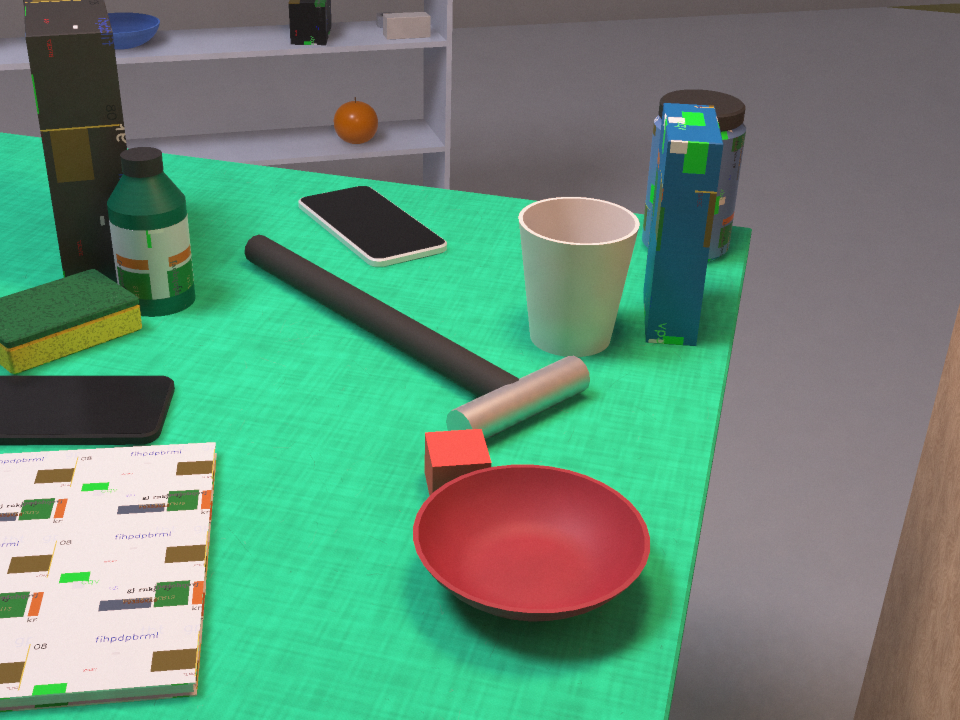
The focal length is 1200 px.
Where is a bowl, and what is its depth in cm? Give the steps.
Position in the image: (531, 541)
Endpoints: (414, 543), (649, 543)
Size in the image = 649 − 414 = 235 px
True size ≈ 12.8 cm
Distance from the camera = focal length × true size ÷ size in the image = 1200 × 12.8 ÷ 235 = 65.4 cm
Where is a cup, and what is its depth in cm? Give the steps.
Position in the image: (575, 272)
Endpoints: (524, 277), (626, 277)
Size in the image = 626 − 524 = 102 px
True size ≈ 7.4 cm
Distance from the camera = focal length × true size ÷ size in the image = 1200 × 7.4 ÷ 102 = 87.1 cm
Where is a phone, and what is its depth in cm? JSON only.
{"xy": [372, 226], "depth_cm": 107.0}
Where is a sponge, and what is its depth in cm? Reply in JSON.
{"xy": [64, 319], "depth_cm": 86.4}
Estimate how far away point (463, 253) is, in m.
1.05
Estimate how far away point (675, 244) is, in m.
0.87
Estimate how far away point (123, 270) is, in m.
0.92
